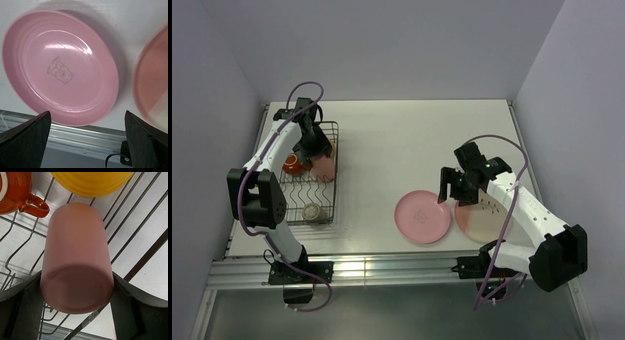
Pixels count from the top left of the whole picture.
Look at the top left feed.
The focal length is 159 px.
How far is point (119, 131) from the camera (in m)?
0.315
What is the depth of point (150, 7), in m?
0.187
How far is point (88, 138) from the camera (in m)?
0.351
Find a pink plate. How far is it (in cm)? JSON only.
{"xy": [61, 66], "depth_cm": 26.7}
